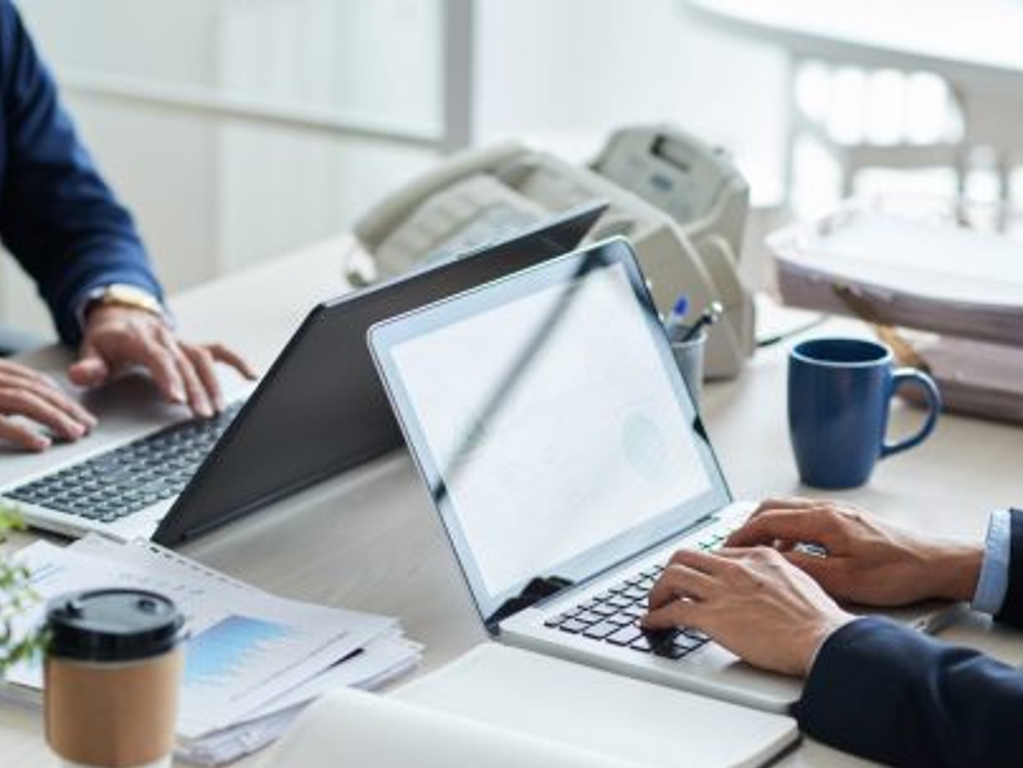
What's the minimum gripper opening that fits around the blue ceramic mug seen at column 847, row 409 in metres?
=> 0.1 m.
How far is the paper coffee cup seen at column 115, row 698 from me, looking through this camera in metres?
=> 1.8 m.
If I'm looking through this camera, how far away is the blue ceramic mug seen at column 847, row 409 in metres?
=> 2.3 m.
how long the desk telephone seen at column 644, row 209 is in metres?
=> 0.3 m.
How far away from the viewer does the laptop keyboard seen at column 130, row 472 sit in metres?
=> 2.3 m.
